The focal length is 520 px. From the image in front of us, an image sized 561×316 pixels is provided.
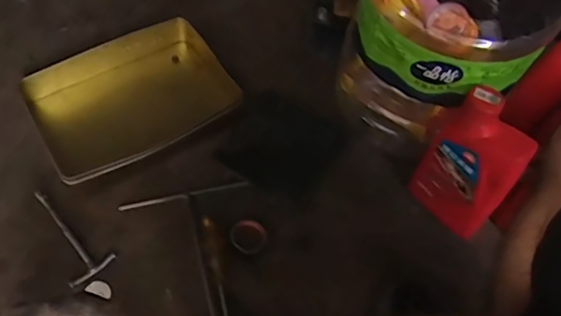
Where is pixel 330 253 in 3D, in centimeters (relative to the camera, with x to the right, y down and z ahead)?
(6.8, 13.3, 74.9)

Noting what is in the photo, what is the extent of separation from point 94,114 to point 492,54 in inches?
24.95

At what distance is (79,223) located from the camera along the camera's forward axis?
2.407ft

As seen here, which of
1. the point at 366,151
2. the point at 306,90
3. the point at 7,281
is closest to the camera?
the point at 7,281

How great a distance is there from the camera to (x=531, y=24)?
86.1cm

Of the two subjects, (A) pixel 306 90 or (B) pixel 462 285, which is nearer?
(B) pixel 462 285

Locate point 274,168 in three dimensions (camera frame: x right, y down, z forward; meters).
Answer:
(-0.010, 0.015, 0.786)

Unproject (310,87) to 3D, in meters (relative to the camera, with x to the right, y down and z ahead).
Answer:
(0.054, -0.133, 0.982)

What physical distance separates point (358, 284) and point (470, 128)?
253 mm

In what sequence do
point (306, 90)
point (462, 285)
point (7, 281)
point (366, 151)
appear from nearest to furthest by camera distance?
point (7, 281)
point (462, 285)
point (366, 151)
point (306, 90)

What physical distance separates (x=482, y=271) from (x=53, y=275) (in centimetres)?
59.6

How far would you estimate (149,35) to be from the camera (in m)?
0.902

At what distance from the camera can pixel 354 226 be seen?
770mm

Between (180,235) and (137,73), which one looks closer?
(180,235)

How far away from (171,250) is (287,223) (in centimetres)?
17.1

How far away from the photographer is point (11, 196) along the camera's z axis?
0.740 meters

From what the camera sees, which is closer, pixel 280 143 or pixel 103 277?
pixel 103 277

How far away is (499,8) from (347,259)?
47.1 cm

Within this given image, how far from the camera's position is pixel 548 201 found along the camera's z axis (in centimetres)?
38.3

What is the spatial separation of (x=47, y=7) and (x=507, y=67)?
31.66 inches

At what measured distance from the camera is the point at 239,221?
762 mm

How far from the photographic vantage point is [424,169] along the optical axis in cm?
77.9

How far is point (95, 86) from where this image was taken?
0.887 m
